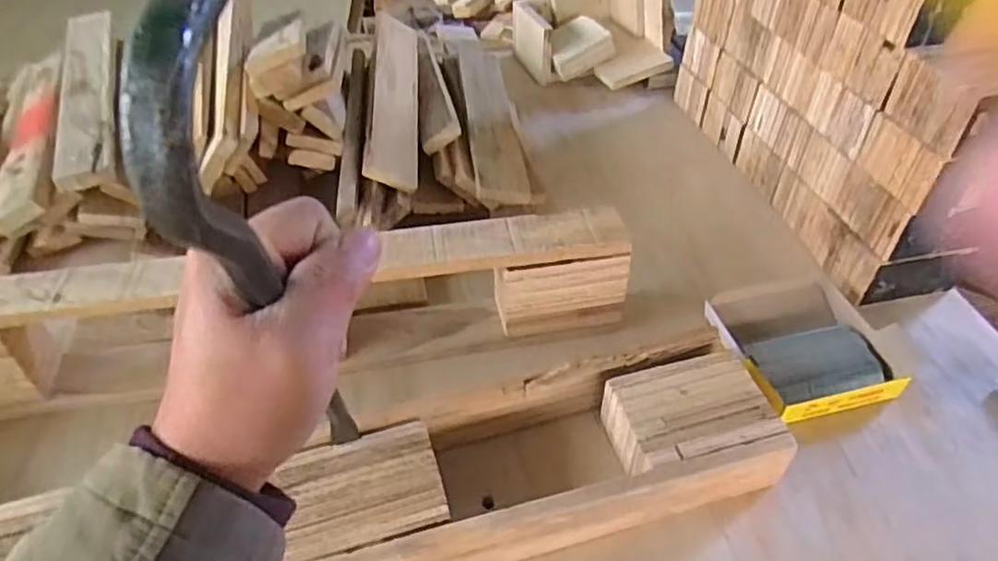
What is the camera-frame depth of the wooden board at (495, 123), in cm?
89.2
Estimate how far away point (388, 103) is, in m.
0.807
